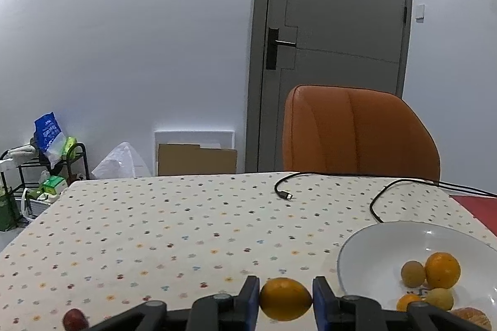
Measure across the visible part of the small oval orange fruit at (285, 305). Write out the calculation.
Actual size ≈ 2.0 cm
Edges: (285, 277), (285, 321)
Size in the image = 321 − 277 = 44 px
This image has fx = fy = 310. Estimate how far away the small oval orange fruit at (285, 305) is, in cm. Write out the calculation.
Depth = focal length × actual size / size in the image = 310 × 2.0 / 44 = 14.1 cm
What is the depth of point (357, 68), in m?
1.56
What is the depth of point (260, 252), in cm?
33.6
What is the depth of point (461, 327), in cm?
7.7
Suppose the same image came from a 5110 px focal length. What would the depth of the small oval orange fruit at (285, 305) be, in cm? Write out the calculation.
Depth = focal length × actual size / size in the image = 5110 × 2.0 / 44 = 232.3 cm
